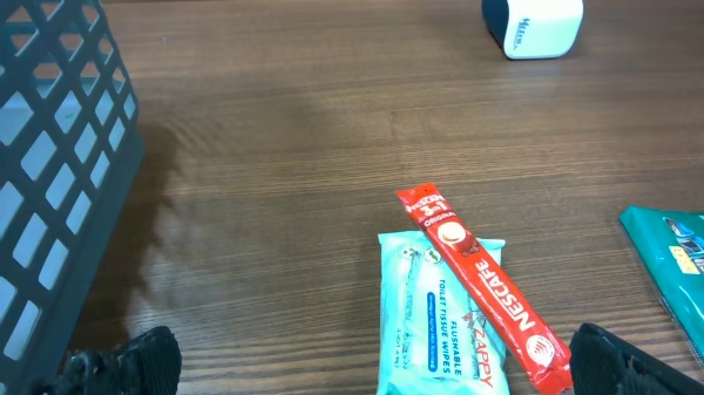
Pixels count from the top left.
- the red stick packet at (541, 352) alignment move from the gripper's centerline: Right 8.7 cm, down 8.1 cm.
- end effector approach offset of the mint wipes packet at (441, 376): 6.3 cm.
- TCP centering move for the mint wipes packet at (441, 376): Right 3.3 cm, down 8.4 cm.
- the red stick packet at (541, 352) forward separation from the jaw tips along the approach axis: 7.5 cm.
